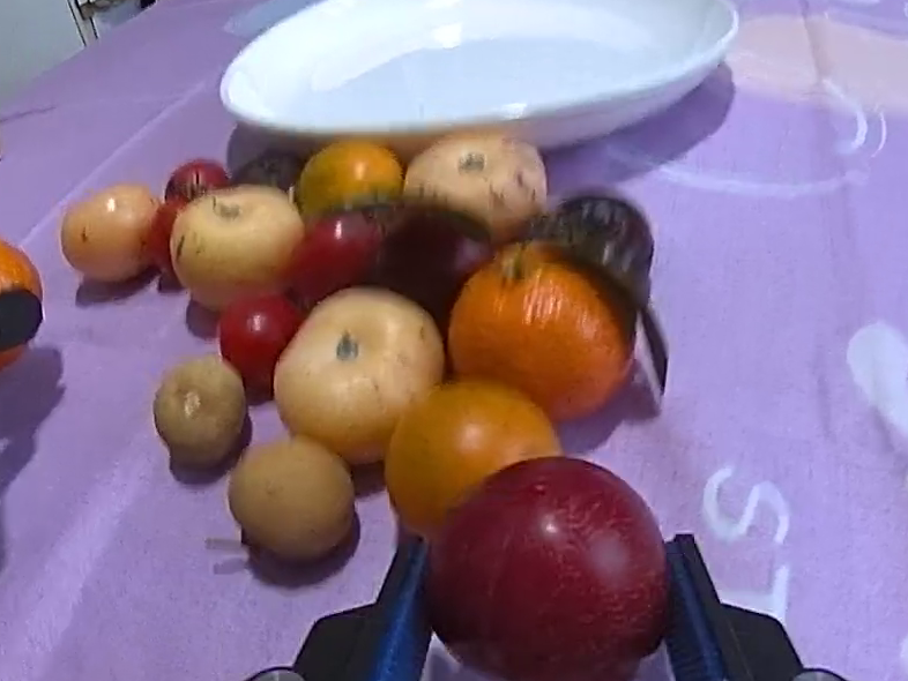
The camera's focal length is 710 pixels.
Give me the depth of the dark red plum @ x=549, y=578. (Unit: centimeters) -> roughly 9.7 centimeters
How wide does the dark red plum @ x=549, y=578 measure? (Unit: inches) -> roughly 1.5 inches
